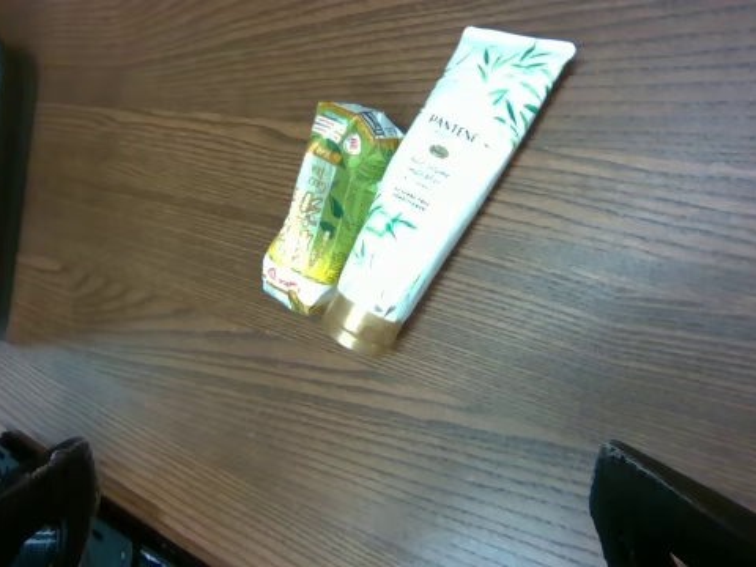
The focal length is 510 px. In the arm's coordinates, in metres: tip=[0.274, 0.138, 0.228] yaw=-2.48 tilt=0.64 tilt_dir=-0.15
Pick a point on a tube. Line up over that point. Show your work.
Tube: at (506, 65)
Going straight down, the gripper lands at: (524, 345)
Offset right in the image ≈ -0.007 m
Offset up in the image ≈ 0.164 m
Image right, in the arm's axes = (cos(yaw), sin(yaw)) = (cos(-2.48), sin(-2.48)) = (-0.789, -0.614)
Image up, in the arm's axes = (-sin(yaw), cos(yaw)) = (0.614, -0.789)
Move = offset right × image right + offset up × image up = -0.007 × (-0.789, -0.614) + 0.164 × (0.614, -0.789) = (0.106, -0.125) m
Target = tip + move = (0.274, 0.138) + (0.106, -0.125) = (0.380, 0.013) m
Length of the move = √(0.106² + (-0.125)²) = 0.164 m
Lined up to begin with (within 0.02 m)? 0.164 ≥ 0.02, so no
